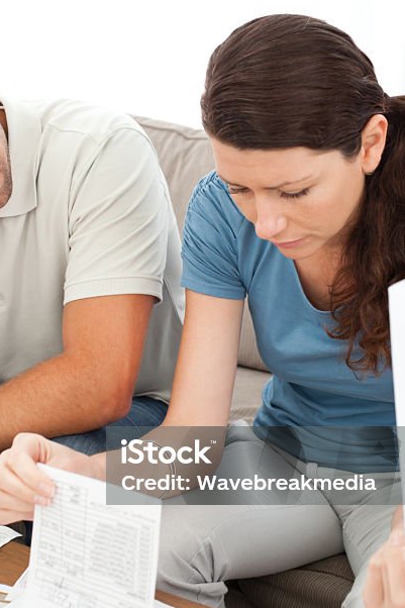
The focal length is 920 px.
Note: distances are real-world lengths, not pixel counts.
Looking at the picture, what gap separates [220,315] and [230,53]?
42 centimetres

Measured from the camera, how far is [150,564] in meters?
0.84

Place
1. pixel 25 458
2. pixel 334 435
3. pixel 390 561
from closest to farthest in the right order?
pixel 390 561 < pixel 25 458 < pixel 334 435

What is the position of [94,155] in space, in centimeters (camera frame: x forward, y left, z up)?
(155, 18, 25)

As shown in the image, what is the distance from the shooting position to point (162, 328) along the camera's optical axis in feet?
5.57

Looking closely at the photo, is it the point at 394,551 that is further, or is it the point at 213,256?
the point at 213,256

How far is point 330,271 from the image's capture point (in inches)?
51.5

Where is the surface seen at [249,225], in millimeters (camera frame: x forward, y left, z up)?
(1329, -68, 113)

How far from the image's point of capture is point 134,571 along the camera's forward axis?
0.85m

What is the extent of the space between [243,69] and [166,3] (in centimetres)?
166

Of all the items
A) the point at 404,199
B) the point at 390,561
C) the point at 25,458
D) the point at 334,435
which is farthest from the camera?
the point at 334,435

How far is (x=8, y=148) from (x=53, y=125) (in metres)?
0.09

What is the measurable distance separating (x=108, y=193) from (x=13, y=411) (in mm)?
390

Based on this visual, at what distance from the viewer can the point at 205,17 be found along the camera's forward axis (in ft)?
8.31

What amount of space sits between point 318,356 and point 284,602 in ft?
1.30

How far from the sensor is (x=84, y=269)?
4.89 feet

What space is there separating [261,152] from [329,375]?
43 cm

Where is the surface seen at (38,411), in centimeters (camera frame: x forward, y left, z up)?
(146, 26, -17)

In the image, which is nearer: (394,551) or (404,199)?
(394,551)

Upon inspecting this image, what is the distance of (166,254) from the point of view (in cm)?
159

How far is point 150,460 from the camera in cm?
129

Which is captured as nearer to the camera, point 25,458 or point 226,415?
point 25,458

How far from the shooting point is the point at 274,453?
4.86ft
